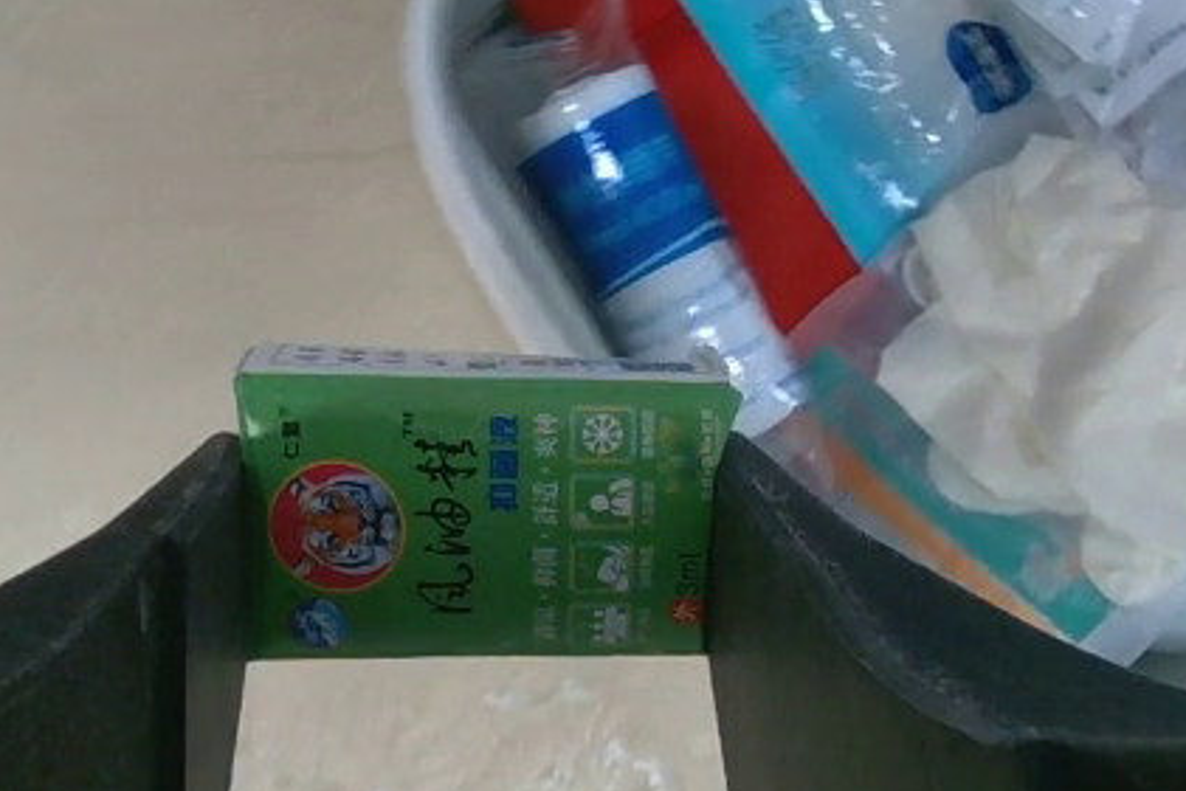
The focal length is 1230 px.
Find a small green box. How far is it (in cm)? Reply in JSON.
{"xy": [474, 482], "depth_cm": 13.3}
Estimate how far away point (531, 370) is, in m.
0.135
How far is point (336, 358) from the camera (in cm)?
13.8
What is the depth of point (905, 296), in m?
0.272
